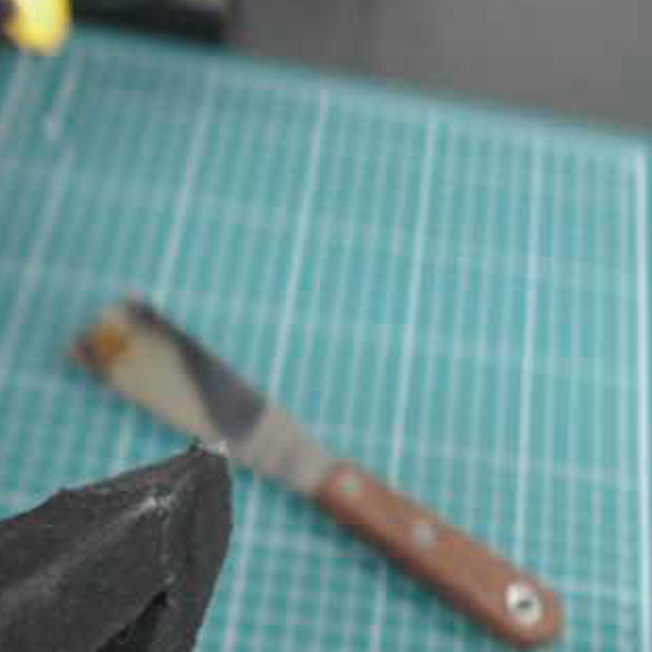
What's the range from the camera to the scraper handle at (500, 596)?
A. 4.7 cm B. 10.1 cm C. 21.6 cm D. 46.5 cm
D.
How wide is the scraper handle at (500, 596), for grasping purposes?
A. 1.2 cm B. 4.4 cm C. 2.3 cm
C.
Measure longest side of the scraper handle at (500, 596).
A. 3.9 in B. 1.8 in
A.
